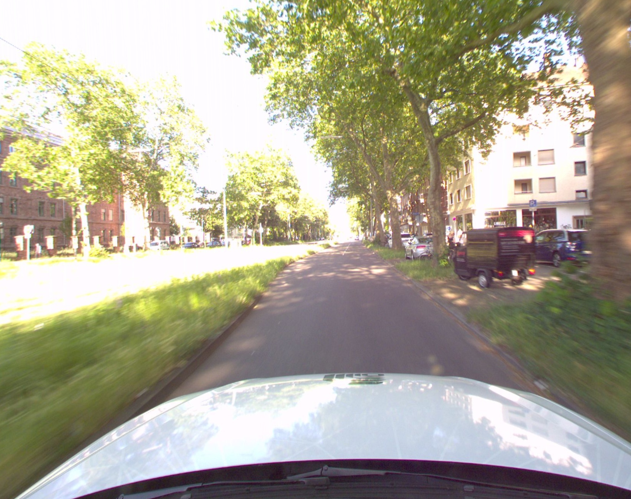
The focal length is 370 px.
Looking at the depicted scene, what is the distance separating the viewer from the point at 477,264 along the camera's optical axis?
9720 mm

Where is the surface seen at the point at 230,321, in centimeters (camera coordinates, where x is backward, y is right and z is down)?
(-642, -137, 116)

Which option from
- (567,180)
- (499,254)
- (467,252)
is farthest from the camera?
(567,180)

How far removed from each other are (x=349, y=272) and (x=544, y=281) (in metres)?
11.1

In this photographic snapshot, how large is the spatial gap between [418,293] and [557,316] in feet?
16.7

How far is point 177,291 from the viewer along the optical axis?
31.4ft

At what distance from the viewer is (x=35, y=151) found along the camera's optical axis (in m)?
32.9

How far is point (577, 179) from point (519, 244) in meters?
34.6

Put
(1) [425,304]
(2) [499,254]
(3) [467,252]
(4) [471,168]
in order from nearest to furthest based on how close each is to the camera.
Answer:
(1) [425,304] → (2) [499,254] → (3) [467,252] → (4) [471,168]

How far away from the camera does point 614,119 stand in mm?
4109

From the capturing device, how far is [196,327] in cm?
516

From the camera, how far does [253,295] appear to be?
881 cm

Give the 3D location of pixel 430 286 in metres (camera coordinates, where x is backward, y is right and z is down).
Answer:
(-9.98, 3.17, 0.98)

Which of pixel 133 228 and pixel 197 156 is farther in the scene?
pixel 133 228

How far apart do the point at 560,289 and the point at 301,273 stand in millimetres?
11584

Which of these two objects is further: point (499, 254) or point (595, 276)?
point (499, 254)

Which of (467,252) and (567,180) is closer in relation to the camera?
(467,252)

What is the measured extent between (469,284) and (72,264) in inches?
773

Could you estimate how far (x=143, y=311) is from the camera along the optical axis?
23.5 feet

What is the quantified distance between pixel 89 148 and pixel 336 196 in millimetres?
41907

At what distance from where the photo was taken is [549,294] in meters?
4.61

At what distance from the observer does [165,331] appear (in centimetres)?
468

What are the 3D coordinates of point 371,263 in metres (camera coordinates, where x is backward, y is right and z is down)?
(-20.47, 3.16, 0.74)
